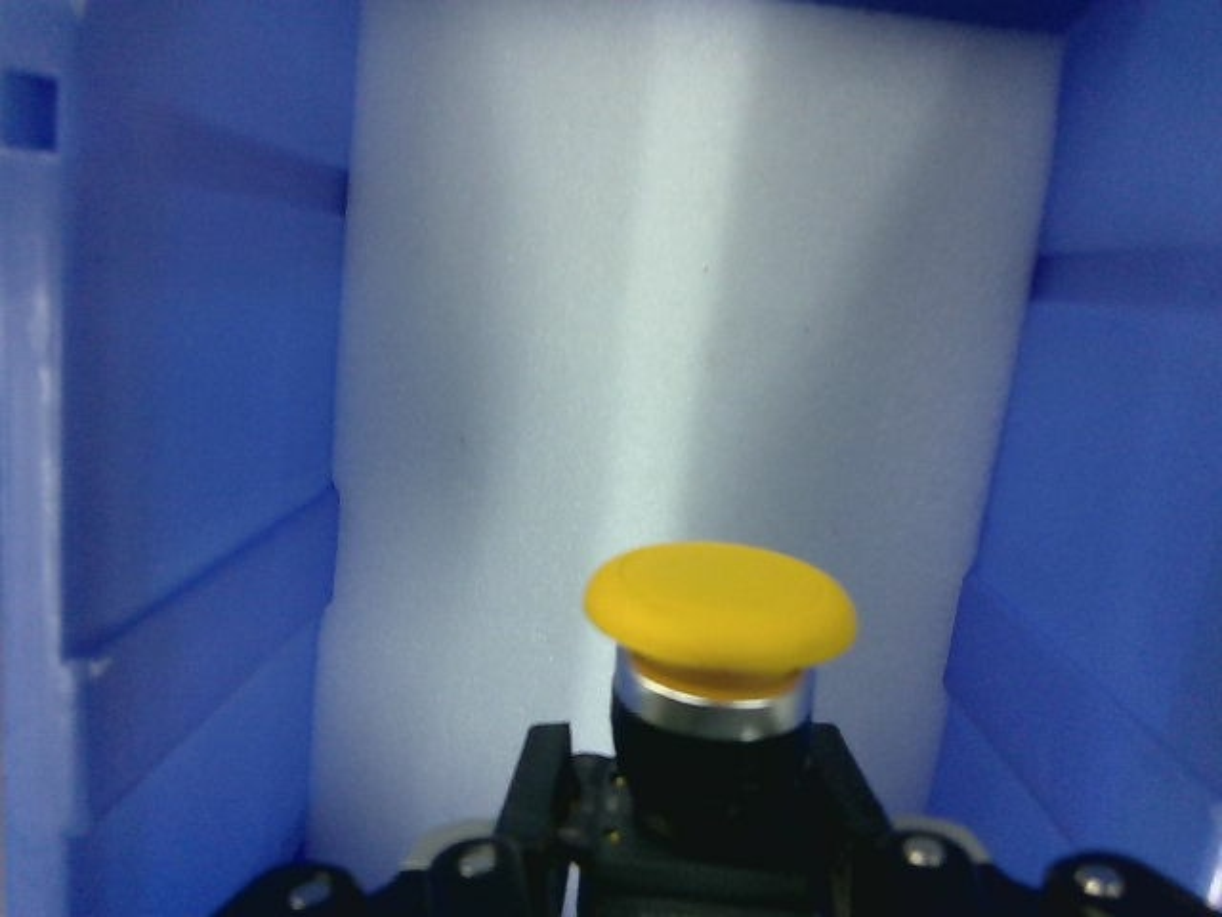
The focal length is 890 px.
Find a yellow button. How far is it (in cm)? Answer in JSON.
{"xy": [694, 606], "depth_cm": 13.4}
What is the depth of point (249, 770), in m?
0.206
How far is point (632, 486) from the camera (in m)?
0.236
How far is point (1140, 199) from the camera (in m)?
0.179
